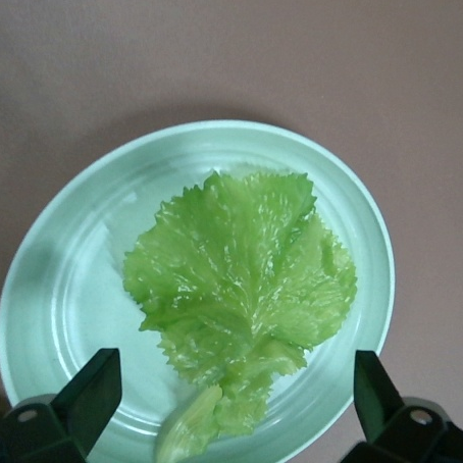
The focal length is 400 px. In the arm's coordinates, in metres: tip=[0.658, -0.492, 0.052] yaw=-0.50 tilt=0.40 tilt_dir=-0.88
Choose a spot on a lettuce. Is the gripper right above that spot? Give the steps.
Lettuce: pixel (238, 301)
Going straight down, the gripper lands at: (211, 325)
Error right in the picture ≈ 0.015 m
Error up in the picture ≈ 0.010 m
Picture right, in the arm's axes = (cos(yaw), sin(yaw)) = (cos(-0.50), sin(-0.50)) = (0.878, -0.479)
Picture up, in the arm's axes = (-sin(yaw), cos(yaw)) = (0.479, 0.878)
Move = error right × picture right + error up × picture up = 0.015 × (0.878, -0.479) + 0.010 × (0.479, 0.878) = (0.018, 0.002) m
Goal = tip + move = (0.658, -0.492) + (0.018, 0.002) = (0.676, -0.490) m
Distance to move = √(0.018² + 0.002²) = 0.018 m
Lined up (within 0.02 m)? 0.018 < 0.02, so yes
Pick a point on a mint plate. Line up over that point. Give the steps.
Mint plate: pixel (46, 279)
Going straight down, the gripper lands at: (211, 325)
Error right in the picture ≈ -0.072 m
Error up in the picture ≈ 0.036 m
Picture right, in the arm's axes = (cos(yaw), sin(yaw)) = (cos(-0.50), sin(-0.50)) = (0.878, -0.479)
Picture up, in the arm's axes = (-sin(yaw), cos(yaw)) = (0.479, 0.878)
Move = error right × picture right + error up × picture up = -0.072 × (0.878, -0.479) + 0.036 × (0.479, 0.878) = (-0.046, 0.066) m
Goal = tip + move = (0.658, -0.492) + (-0.046, 0.066) = (0.612, -0.426) m
Distance to move = √((-0.046)² + 0.066²) = 0.080 m
Lined up already (within 0.02 m)? 0.080 ≥ 0.02, so no
